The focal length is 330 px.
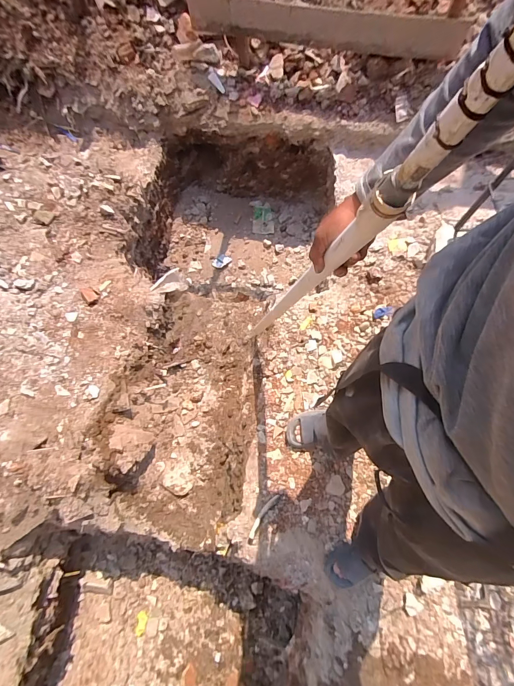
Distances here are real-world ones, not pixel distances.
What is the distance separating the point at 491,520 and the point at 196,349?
1.273 meters

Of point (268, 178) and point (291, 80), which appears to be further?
point (268, 178)

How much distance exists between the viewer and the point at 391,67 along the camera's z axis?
1.564 meters

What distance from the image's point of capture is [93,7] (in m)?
1.439

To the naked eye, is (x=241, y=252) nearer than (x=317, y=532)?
No

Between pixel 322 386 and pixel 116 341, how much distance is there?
2.595ft

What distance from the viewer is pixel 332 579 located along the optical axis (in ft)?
3.196

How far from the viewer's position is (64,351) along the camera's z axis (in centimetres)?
116.2

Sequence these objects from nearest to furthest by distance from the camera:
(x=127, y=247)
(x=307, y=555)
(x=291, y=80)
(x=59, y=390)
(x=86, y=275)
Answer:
(x=307, y=555) < (x=59, y=390) < (x=86, y=275) < (x=127, y=247) < (x=291, y=80)

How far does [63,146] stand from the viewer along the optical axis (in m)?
1.662

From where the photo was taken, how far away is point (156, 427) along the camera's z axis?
1282mm

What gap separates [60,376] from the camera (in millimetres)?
1142

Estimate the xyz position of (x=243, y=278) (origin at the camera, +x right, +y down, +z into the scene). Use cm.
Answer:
(-8.1, -38.8, 199.3)

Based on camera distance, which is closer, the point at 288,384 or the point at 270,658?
the point at 288,384

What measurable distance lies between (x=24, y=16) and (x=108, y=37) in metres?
0.322

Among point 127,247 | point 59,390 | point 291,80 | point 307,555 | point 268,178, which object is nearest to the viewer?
point 307,555

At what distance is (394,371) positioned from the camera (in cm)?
37.5

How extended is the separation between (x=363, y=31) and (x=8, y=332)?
190.2 centimetres

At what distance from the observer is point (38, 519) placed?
1.092 metres

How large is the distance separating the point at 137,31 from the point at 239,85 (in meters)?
0.497

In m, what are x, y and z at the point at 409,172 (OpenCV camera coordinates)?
(0.130, -0.146, 0.281)

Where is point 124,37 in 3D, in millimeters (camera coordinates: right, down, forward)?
(-602, -1386, 1496)

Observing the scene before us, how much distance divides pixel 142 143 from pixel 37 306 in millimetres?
1058
